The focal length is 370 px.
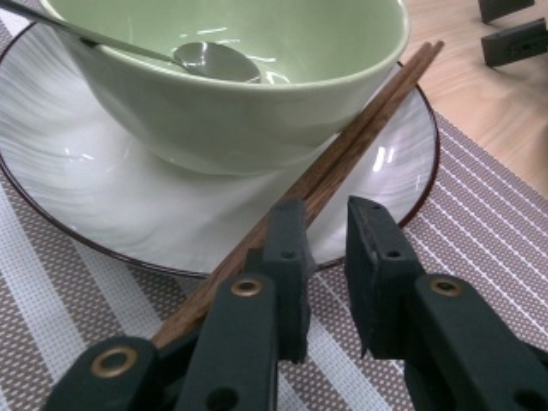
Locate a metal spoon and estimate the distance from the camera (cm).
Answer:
(209, 60), 17.3 cm

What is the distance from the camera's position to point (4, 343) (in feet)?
0.388

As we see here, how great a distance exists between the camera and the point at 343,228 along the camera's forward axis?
0.528 ft

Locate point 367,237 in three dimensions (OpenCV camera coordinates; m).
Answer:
(0.021, 0.007, 0.084)

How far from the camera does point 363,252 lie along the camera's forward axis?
0.083 m

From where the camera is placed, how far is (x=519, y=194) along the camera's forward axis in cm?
19.7

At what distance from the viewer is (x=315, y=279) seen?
0.480 ft

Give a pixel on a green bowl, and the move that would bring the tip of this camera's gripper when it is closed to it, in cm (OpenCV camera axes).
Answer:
(209, 120), offset (-3.2, -3.1, -1.0)

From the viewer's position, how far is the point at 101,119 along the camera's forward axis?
16.7 cm

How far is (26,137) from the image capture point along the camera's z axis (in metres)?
0.138

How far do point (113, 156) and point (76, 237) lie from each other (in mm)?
57

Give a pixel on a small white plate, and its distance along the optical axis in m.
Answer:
(96,196), 0.141 m

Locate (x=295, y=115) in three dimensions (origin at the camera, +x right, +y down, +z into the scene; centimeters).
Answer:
(0.6, -2.6, 10.6)

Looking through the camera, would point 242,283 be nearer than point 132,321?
Yes

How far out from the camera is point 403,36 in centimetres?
12.1

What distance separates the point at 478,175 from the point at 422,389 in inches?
6.52

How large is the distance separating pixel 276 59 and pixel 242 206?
84 millimetres

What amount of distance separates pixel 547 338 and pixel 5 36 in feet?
0.976

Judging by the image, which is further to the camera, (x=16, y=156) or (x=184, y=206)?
(x=184, y=206)

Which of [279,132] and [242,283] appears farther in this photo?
[279,132]
